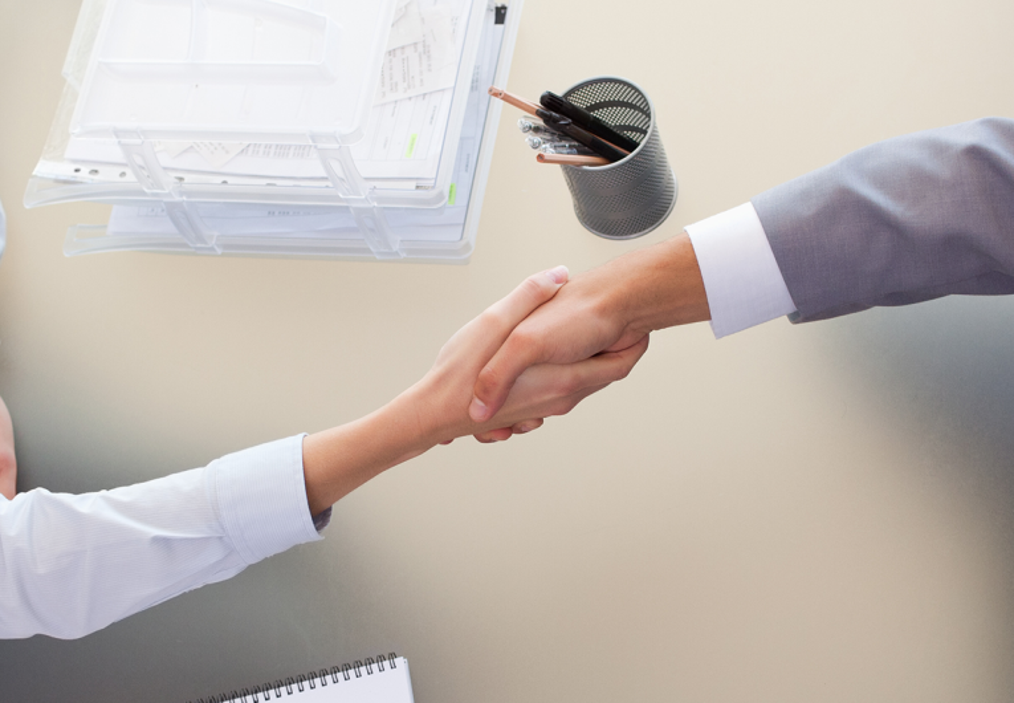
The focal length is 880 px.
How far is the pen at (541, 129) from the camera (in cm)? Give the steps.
Edges: (517, 122), (560, 135)
Real span across the view ≈ 4.2 cm
Span in pixels = √((560 − 517)² + (135 − 122)²) = 45 px
Distance = focal length × real span / span in pixels = 880 × 4.2 / 45 = 82.1 cm
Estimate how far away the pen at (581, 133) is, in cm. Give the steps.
Edges: (536, 111), (621, 159)
Real span across the view ≈ 9.0 cm
Span in pixels = √((621 − 536)² + (159 − 111)²) = 98 px
Distance = focal length × real span / span in pixels = 880 × 9.0 / 98 = 80.8 cm
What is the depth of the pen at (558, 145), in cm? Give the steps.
Edges: (528, 143), (589, 150)
Real span across the view ≈ 5.8 cm
Span in pixels = √((589 − 528)² + (150 − 143)²) = 61 px
Distance = focal length × real span / span in pixels = 880 × 5.8 / 61 = 83.7 cm
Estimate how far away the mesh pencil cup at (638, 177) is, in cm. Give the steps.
Edges: (590, 78), (636, 237)
Real span across the view ≈ 16.2 cm
Span in pixels = √((636 − 590)² + (237 − 78)²) = 166 px
Distance = focal length × real span / span in pixels = 880 × 16.2 / 166 = 85.9 cm
